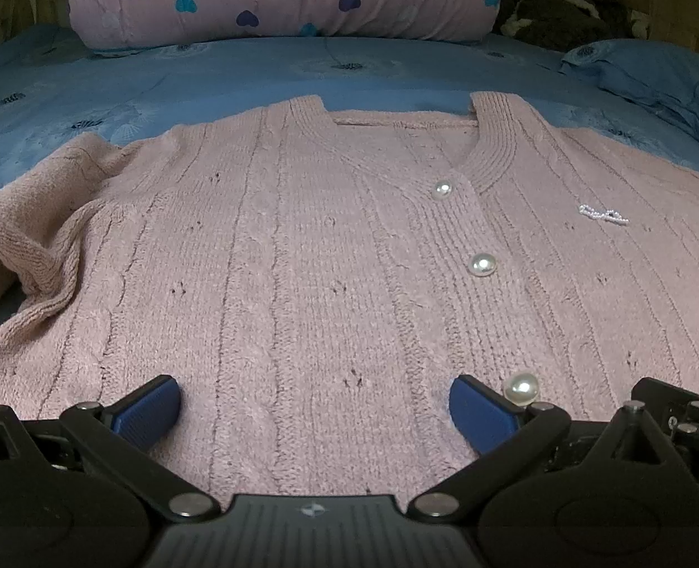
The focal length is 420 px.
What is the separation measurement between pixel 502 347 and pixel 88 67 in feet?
2.775

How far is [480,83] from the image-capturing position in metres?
0.499

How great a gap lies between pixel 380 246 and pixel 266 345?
8.0 centimetres

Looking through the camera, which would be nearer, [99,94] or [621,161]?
[621,161]

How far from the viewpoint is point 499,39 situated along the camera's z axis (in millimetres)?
858

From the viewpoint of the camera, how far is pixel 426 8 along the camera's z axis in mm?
653

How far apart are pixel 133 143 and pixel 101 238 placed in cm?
12.8

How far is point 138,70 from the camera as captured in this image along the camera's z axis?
0.538m

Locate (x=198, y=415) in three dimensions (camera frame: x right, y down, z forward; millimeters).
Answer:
(-53, 47, 137)

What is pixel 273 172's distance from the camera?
26.0cm

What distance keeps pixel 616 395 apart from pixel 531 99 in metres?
0.392

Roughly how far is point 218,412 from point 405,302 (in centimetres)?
8.9

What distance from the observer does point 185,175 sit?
0.837 feet

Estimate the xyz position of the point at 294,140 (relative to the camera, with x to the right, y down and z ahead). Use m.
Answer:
(-0.039, -0.106, 0.295)

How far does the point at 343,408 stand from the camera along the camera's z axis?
0.143m

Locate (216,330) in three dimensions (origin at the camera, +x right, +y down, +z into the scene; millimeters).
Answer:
(-55, 19, 166)

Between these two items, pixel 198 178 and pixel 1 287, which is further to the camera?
pixel 198 178

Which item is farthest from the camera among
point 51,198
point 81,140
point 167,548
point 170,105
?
point 170,105

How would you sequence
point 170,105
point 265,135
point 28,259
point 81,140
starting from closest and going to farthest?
point 28,259 → point 81,140 → point 265,135 → point 170,105

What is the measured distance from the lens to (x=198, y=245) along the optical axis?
8.08 inches

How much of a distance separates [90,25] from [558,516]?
0.950 metres

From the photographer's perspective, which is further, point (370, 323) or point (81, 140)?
point (81, 140)

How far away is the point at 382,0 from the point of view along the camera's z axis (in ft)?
2.083
